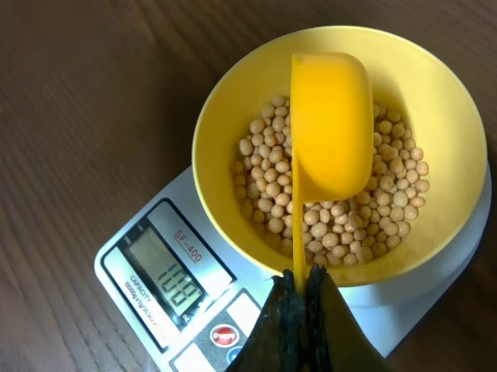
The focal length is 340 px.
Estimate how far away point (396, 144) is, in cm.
16.9
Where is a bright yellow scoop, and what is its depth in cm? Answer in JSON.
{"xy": [330, 86], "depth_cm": 12.0}
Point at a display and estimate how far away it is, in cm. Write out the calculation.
Position in the image: (180, 292)
Endpoints: (152, 280), (176, 261)
Apparent size = √((176 - 152)² + (280 - 261)²) = 31 px
Physical size ≈ 1.7 cm
Distance = focal length · physical size / apparent size = 340 · 1.7 / 31 = 18.6 cm
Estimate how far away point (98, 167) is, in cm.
23.8
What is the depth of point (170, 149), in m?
0.239
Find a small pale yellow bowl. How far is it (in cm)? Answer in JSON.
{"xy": [417, 87], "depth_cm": 15.6}
